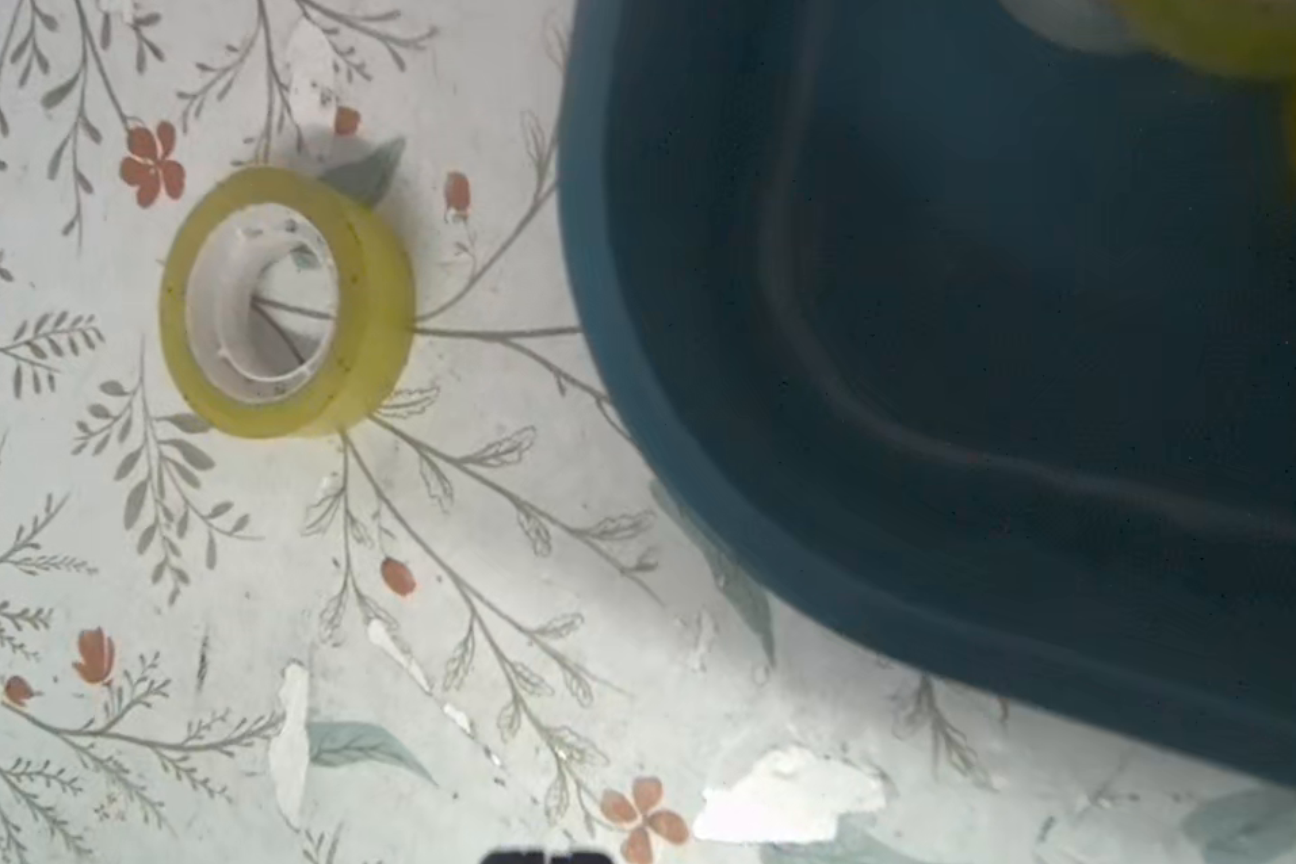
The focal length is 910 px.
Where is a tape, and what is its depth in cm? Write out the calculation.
Pixel: (333, 371)
Edge pixels: (159, 302), (412, 302)
Size in the image = 412 − 159 = 253 px
Real size ≈ 5.1 cm
Distance from the camera = focal length × real size / size in the image = 910 × 5.1 / 253 = 18.3 cm
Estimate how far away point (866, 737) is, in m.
0.151
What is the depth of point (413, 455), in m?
0.183
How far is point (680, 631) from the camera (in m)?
0.163
